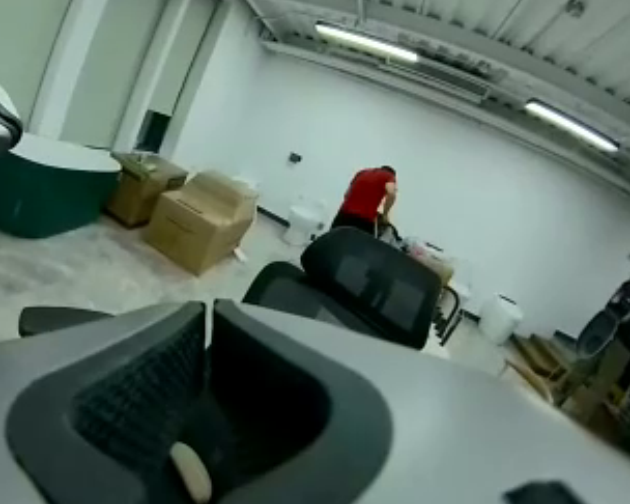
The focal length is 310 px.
the point at (127,241) depth (centimeters): 215
the point at (382,326) camera depth (centimeters): 76
est. distance the point at (382,326) to the point at (456,7) (centimeters): 284
the point at (228,189) / the point at (430,162) distance (centimeters): 286
depth of the point at (456,7) (centimeters): 218
the point at (228,189) range from camera (centimeters): 256
